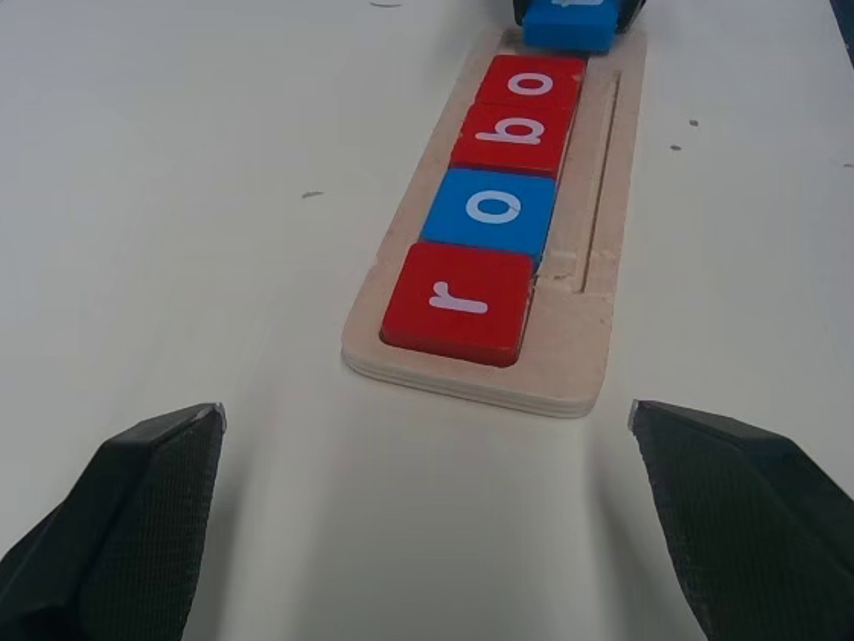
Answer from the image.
depth at the wooden tray: 12.8 cm
the red block @ x=460, y=300 - width: 3.1 cm
est. distance the wooden tray @ x=554, y=379 to the red block @ x=460, y=300: 2.8 cm
viewer distance to the red block @ x=460, y=300: 13.7 cm
